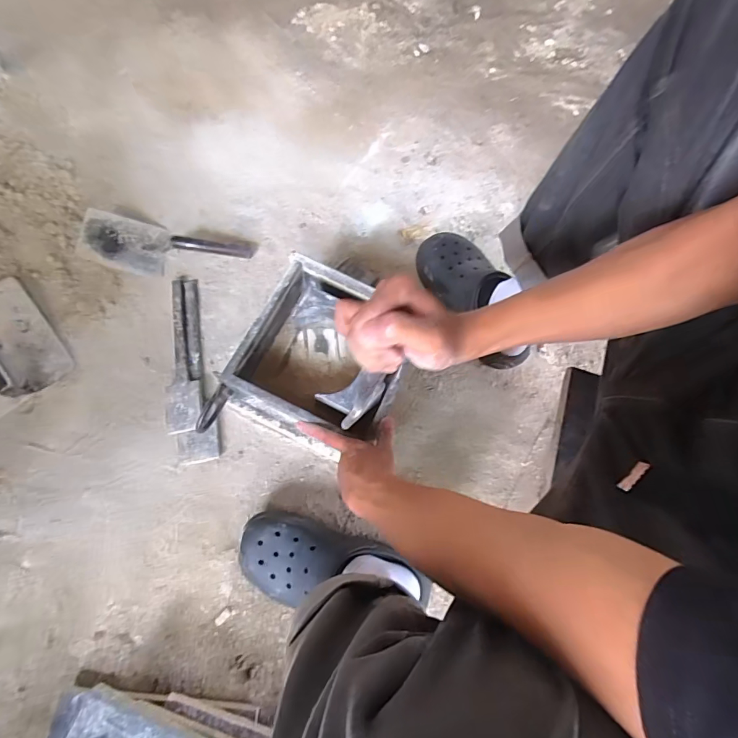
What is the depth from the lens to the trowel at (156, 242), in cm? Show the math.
Edges: (83, 218), (254, 254)
Physical size across the view ≈ 31.5 cm
Size in the image = √((254 − 83)² + (254 − 218)²) = 175 px
Focal length ≈ 420 px
Distance = focal length × physical size ÷ size in the image = 420 × 31.5 ÷ 175 = 75.6 cm
